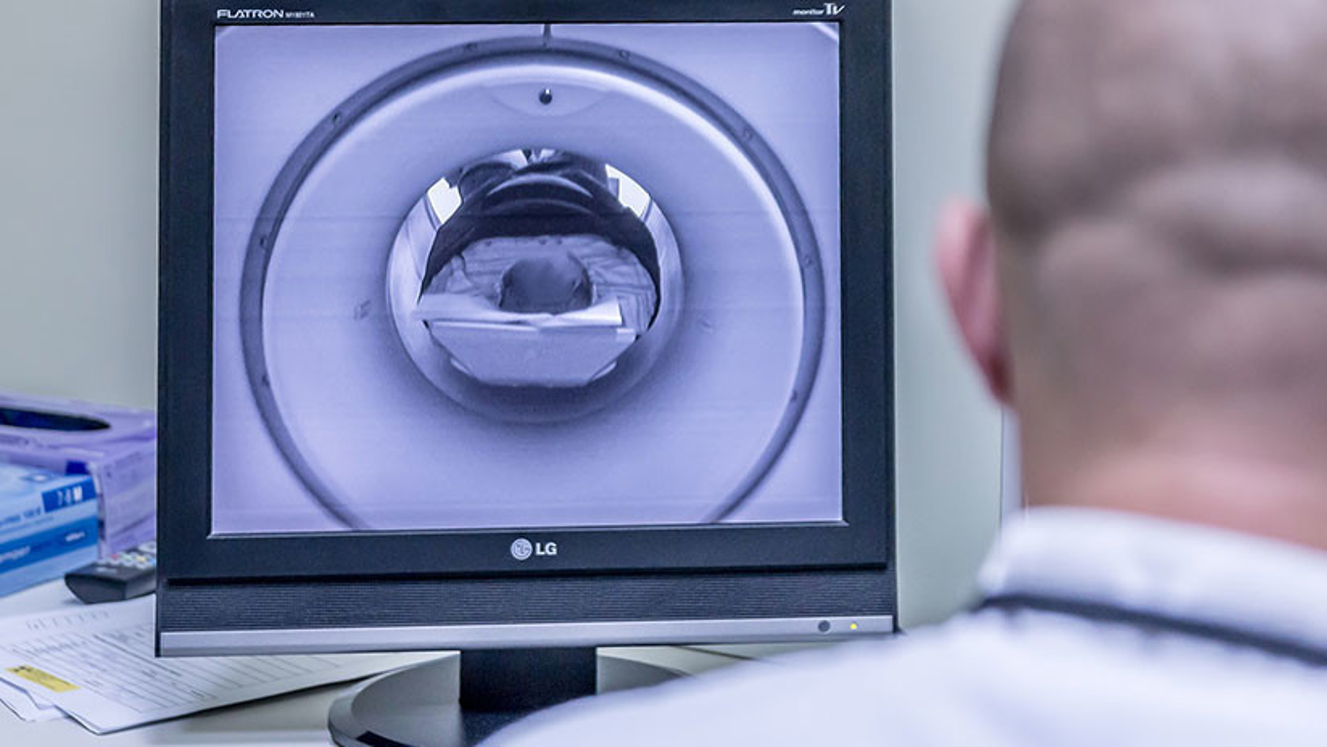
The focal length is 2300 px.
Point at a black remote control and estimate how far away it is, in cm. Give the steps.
Position in the image: (116, 577)
Endpoints: (70, 590), (155, 564)
Apparent size = √((155 − 70)² + (590 − 564)²) = 89 px
True size ≈ 5.5 cm
Distance from the camera = focal length × true size / apparent size = 2300 × 5.5 / 89 = 142.1 cm
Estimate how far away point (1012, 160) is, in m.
0.853
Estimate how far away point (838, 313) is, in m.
1.247
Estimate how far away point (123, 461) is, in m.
1.498
